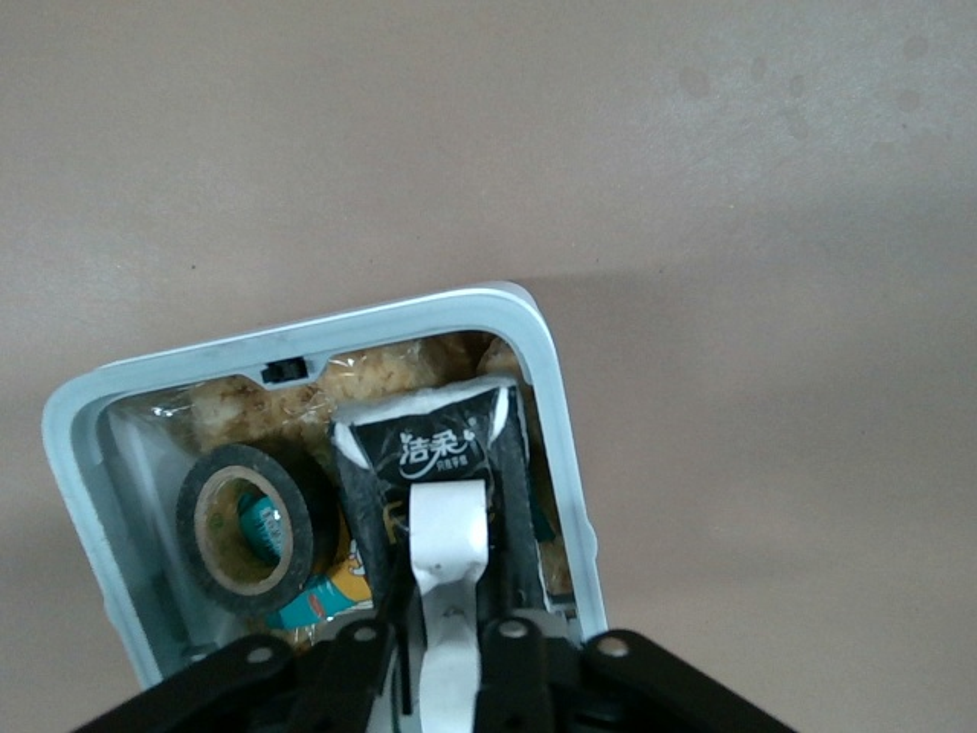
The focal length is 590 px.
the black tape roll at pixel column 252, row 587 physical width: 5.3 centimeters
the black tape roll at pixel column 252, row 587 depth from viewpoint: 18.4 centimeters
